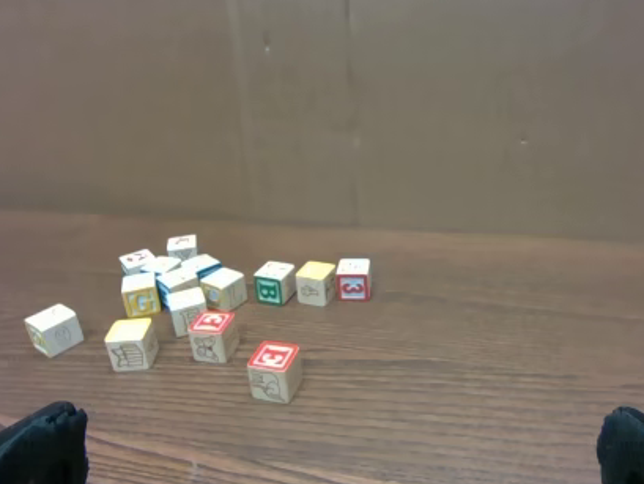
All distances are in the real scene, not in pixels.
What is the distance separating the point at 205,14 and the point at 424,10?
0.254 m

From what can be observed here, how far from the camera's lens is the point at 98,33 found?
660mm

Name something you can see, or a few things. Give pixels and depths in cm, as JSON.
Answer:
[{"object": "red-framed cube", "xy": [274, 371], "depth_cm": 36.4}]

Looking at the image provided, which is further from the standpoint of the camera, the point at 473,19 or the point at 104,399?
the point at 473,19

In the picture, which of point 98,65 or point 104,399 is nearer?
point 104,399

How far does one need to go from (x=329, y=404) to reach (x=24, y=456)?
30.6 centimetres

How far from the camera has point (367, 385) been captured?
383 mm

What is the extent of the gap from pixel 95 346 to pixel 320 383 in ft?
0.690

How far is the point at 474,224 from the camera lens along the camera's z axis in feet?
1.984

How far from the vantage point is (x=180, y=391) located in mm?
395

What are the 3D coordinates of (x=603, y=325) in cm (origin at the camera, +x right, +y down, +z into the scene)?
(24.3, 7.2, 42.2)

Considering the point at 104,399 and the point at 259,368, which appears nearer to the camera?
the point at 259,368

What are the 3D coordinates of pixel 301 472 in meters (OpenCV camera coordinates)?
(-0.012, 0.142, 0.317)

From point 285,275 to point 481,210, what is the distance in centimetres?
25.5

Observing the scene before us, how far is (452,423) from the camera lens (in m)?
0.340

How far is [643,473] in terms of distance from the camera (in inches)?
3.07

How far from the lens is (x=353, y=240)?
24.44 inches

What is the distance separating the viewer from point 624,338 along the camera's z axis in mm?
404
